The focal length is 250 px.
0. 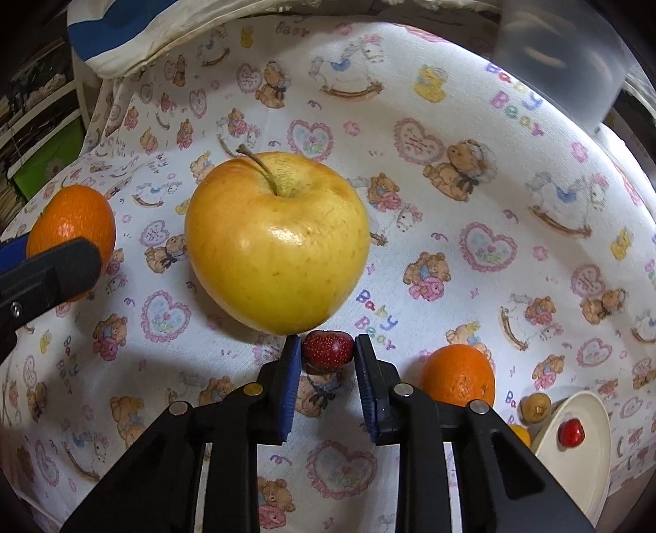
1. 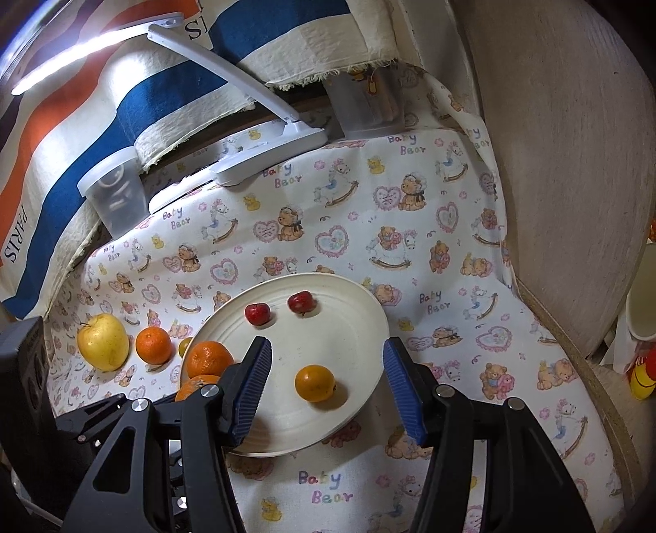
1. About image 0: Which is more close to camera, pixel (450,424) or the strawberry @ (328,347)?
Pixel (450,424).
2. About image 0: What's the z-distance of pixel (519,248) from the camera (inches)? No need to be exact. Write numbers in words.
Four inches.
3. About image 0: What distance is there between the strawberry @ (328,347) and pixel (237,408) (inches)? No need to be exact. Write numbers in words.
Two inches.
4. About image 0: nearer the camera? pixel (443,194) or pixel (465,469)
Pixel (465,469).
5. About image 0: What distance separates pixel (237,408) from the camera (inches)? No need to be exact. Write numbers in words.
Three inches.
